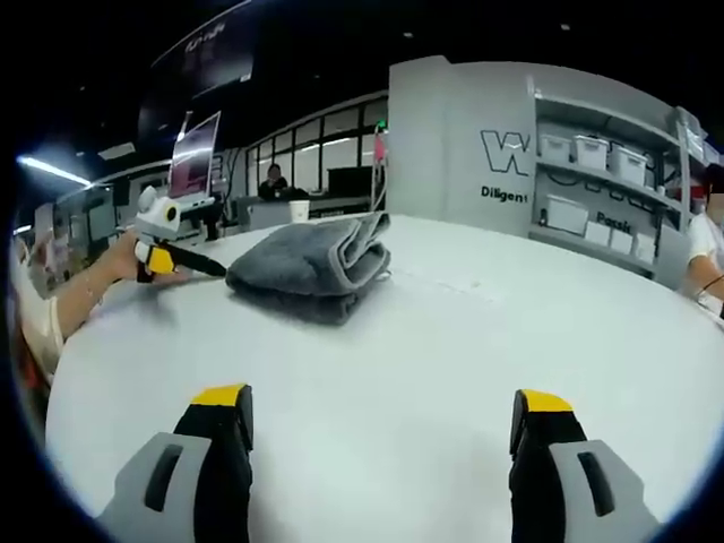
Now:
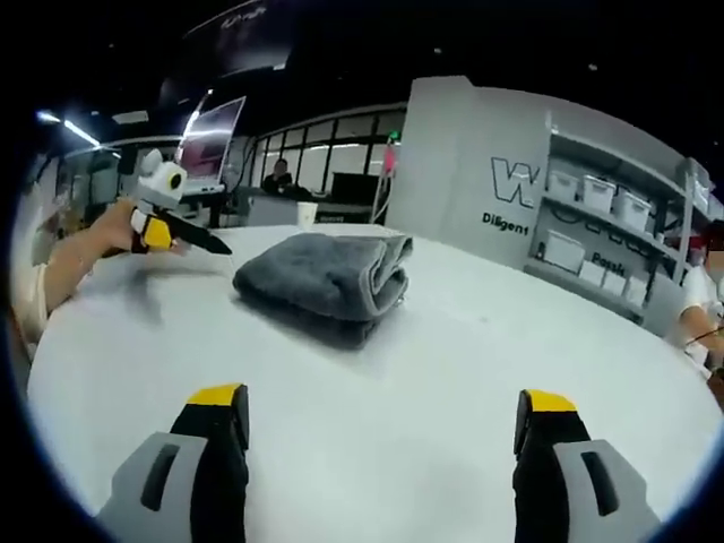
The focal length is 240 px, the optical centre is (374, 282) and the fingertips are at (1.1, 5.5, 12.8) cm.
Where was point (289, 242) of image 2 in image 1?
[273, 236]
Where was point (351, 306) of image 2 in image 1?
[326, 282]
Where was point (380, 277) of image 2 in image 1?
[354, 252]
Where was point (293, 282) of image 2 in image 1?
[274, 269]
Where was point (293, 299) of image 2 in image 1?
[274, 285]
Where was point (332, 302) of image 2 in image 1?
[309, 281]
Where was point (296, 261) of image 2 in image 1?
[277, 251]
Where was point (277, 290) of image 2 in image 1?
[261, 279]
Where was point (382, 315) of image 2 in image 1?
[362, 288]
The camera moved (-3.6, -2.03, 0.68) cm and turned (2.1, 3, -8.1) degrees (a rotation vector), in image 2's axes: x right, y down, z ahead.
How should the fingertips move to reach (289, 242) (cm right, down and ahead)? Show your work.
Same point in image 1: (273, 236)
Lens distortion: too large to triangulate
Estimated depth ≈ 29.5 cm
Right of the camera ≈ -11.1 cm
Down from the camera ≈ -5.2 cm
Offset = (right, down, depth) − fingertips = (-11.1, -5.2, 29.5) − (1.1, 5.5, 12.8) = (-12.2, -10.7, 16.7) cm
Between the fingers? no
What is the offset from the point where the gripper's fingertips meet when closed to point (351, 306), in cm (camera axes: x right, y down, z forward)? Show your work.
Same point in image 1: (326, 282)
Lens distortion: small
With the camera's turn undone = (326, 282) rotated by (-2.1, -3, 8.1) degrees = (313, 283)
Parallax in x = 313 − 351 = -38 px
Pixels from centre = 313 − 374 = -61 px
Depth = (focal length × move right − pixels from centre × move ahead) / parallax = (240 × (-3.6) − (-61) × 0.68) / (-38) = (-864 − (-41.48)) / (-38) = -822.52 / (-38) = 21.6 cm
Right of the camera = (x − centre x) × depth / focal length = (351 − 374) × 21.6 / 240 = -2.1 cm
Down from the camera = (y − centre y) × depth / focal length = (306 − 282) × 21.6 / 240 = 2.2 cm
Offset = (right, down, depth) − fingertips = (-2.1, 2.2, 21.6) − (1.1, 5.5, 12.8) = (-3.2, -3.3, 8.8) cm
Between the fingers? no
